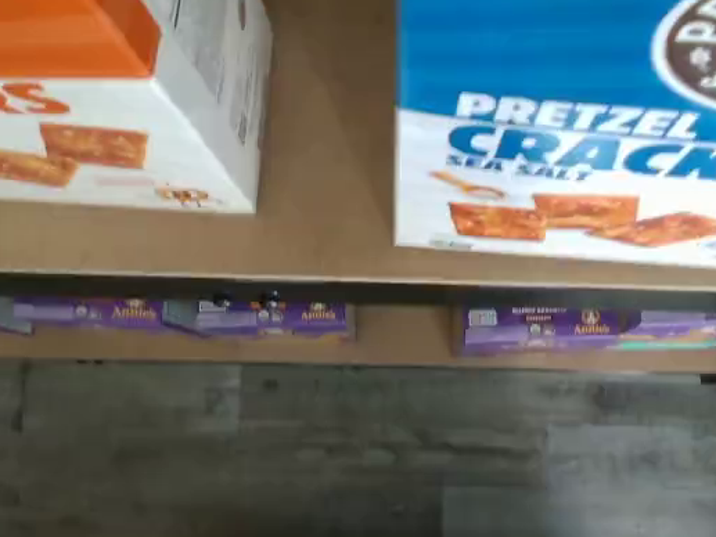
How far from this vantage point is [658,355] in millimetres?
931

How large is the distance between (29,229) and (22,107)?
4.79 inches

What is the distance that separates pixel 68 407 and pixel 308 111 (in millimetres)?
812

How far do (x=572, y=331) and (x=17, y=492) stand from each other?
27.13 inches

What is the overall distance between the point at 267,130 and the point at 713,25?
20.5 cm

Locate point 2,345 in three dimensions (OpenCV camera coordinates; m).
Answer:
(-0.411, 0.089, 0.981)

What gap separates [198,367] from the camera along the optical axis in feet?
3.351

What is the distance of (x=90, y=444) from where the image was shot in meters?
1.013

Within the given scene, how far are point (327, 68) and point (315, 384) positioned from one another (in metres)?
0.725

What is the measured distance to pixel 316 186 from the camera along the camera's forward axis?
31.2cm

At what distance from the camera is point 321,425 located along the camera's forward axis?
100.1 cm

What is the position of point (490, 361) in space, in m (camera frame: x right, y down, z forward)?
(0.149, 0.105, 0.932)

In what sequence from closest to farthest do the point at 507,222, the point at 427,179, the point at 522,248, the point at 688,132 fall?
the point at 688,132, the point at 427,179, the point at 507,222, the point at 522,248

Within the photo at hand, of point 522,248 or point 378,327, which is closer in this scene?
point 522,248

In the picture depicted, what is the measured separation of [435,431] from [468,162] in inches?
32.31

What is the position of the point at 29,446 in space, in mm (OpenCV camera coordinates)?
(-394, 214, 1017)

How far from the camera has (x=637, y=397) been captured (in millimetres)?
983

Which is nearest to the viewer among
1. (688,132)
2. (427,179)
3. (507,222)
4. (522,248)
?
(688,132)

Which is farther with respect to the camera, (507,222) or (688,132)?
(507,222)

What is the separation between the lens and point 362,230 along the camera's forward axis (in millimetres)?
309

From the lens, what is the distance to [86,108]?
20.4 centimetres

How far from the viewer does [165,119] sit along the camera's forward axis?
21.0 centimetres
